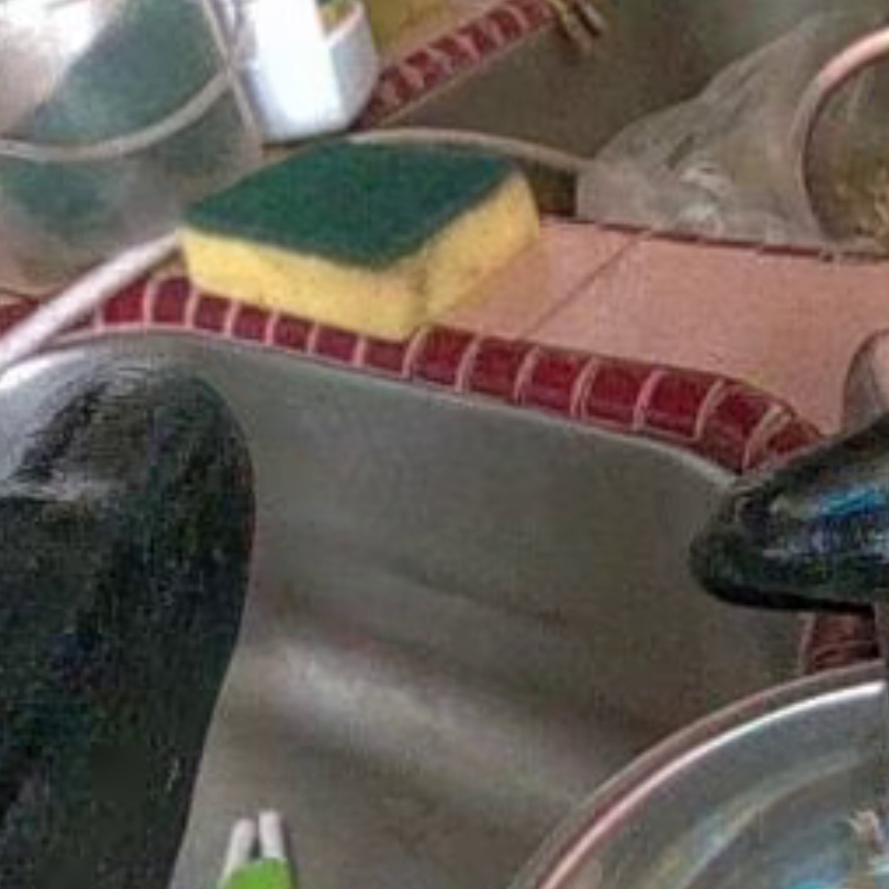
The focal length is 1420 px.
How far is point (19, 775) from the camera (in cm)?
6.4
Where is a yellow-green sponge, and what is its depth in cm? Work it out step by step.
Pixel: (365, 239)
Edge pixels: (186, 233), (518, 248)
Apparent size = √((518 - 186)² + (248 - 233)²) = 332 px
Actual size ≈ 10.5 cm
Depth = focal length × actual size / apparent size = 1420 × 10.5 / 332 = 44.9 cm
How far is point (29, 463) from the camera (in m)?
0.086
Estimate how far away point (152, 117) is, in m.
0.466
